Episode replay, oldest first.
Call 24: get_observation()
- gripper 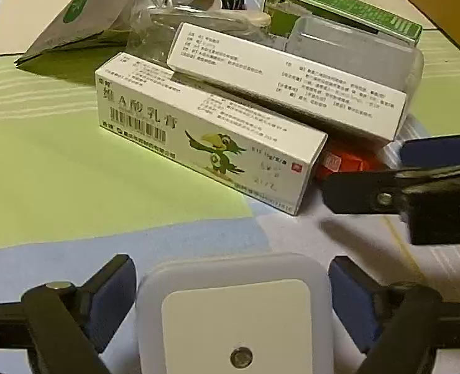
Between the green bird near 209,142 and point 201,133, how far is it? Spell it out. six millimetres
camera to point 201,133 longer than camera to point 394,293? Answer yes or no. yes
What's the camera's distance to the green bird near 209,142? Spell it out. two hundred twenty-seven millimetres
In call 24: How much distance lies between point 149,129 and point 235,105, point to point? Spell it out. forty-eight millimetres
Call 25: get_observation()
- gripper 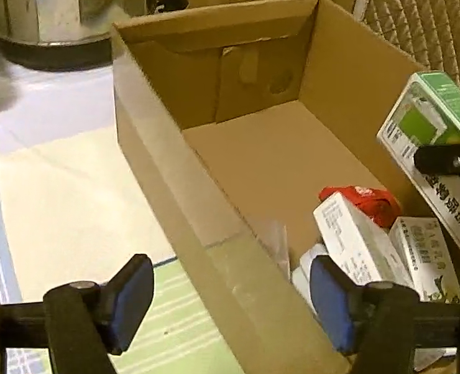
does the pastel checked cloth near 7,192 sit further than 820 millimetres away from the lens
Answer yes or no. no
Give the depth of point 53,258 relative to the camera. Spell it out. three hundred thirty-five millimetres
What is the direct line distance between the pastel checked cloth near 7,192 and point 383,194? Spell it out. three hundred thirty-one millimetres
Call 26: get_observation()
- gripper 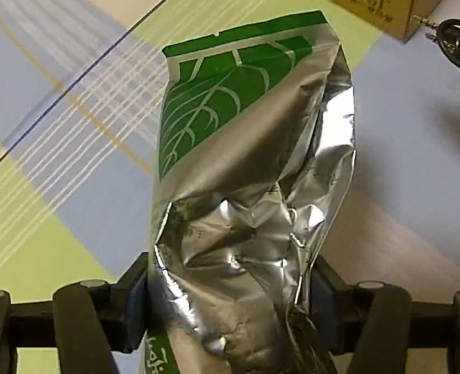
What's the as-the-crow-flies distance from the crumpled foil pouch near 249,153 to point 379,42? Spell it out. two hundred forty-two millimetres
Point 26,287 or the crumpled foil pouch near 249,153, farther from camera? point 26,287
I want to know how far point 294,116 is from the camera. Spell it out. one hundred thirty-one millimetres
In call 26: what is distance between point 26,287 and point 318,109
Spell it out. two hundred fifty-three millimetres
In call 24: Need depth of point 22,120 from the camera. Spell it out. two hundred fifty-seven millimetres
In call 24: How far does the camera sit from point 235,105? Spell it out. two hundred twenty-seven millimetres
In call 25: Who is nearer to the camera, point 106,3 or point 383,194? point 383,194
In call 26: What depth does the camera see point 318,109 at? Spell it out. one hundred thirty-three millimetres
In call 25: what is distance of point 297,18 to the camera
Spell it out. four hundred seventeen millimetres
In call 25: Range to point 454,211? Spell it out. two hundred forty-four millimetres
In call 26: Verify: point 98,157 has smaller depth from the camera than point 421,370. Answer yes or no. no
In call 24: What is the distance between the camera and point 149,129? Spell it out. two hundred forty-one millimetres
